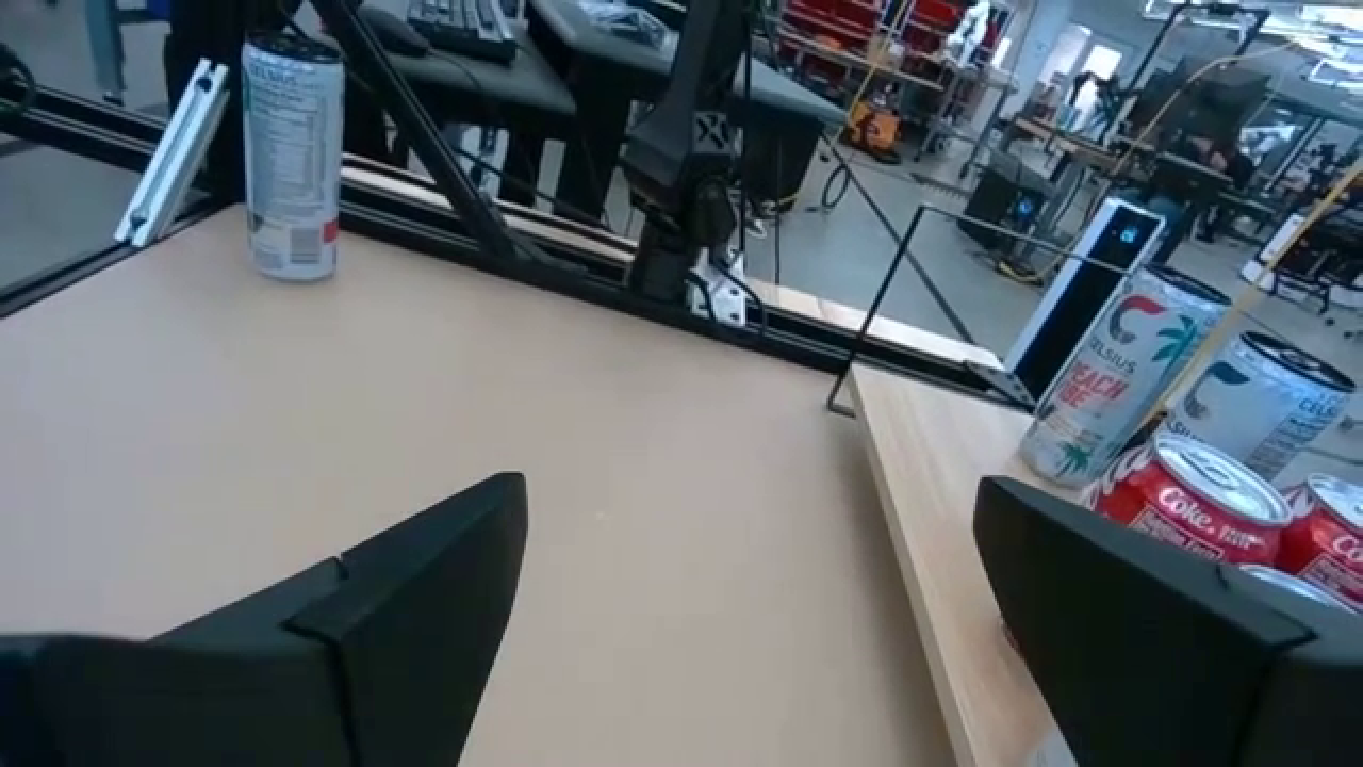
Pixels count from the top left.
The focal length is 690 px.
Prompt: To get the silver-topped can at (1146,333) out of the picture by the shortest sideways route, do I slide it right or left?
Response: right

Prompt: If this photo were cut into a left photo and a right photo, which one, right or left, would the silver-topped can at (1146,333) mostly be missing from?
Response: left

